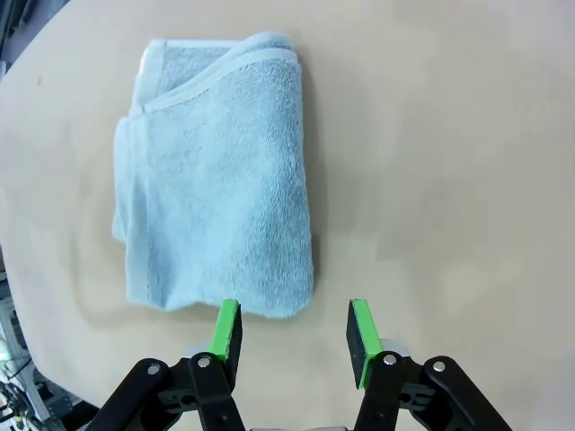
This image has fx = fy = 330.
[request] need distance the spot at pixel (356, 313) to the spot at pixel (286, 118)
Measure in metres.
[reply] Best guess: 0.118 metres.
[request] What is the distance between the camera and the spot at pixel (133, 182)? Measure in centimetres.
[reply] About 25.5 centimetres from the camera.
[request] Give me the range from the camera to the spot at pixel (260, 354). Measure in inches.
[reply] Approximately 9.8 inches.
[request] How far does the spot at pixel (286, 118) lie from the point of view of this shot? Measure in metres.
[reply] Estimated at 0.185 metres.
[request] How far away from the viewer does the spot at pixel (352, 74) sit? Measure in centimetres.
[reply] The camera is 18.7 centimetres from the spot at pixel (352, 74).
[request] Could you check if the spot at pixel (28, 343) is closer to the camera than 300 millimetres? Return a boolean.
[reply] false
